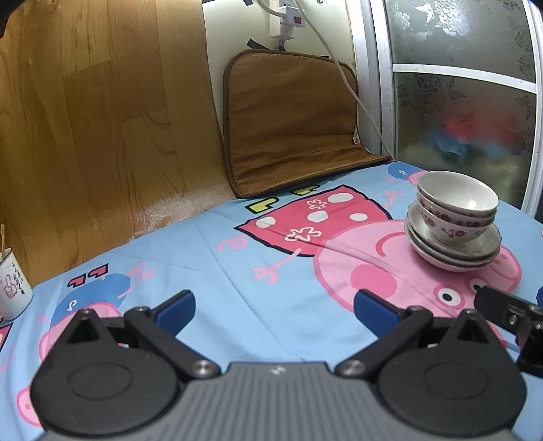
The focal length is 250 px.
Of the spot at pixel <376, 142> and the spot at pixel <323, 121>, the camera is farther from the spot at pixel <376, 142>.
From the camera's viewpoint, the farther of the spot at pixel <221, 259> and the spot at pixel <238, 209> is the spot at pixel <238, 209>.
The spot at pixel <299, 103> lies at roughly 50 centimeters from the camera.
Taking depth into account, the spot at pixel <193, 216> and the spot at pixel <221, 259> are 17 centimeters apart.
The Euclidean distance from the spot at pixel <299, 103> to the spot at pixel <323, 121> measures 8 centimeters.
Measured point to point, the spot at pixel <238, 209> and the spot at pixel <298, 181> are 12 centimeters apart.
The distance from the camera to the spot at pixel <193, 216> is 42 centimeters.
